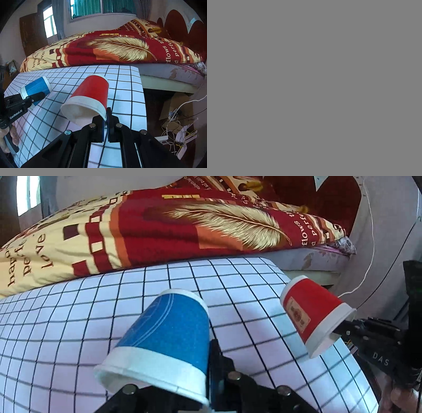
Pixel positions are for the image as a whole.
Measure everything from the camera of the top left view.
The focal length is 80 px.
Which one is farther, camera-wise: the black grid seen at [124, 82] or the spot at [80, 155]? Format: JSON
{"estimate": "black grid seen at [124, 82]"}
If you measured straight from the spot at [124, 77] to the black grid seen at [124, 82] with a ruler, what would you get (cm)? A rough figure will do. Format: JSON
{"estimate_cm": 3}
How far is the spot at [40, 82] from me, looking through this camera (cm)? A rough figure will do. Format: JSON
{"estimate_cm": 15}
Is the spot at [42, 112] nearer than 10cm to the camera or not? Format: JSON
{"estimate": false}
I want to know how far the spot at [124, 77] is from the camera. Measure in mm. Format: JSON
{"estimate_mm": 267}
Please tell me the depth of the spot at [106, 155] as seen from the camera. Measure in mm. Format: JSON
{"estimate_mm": 107}
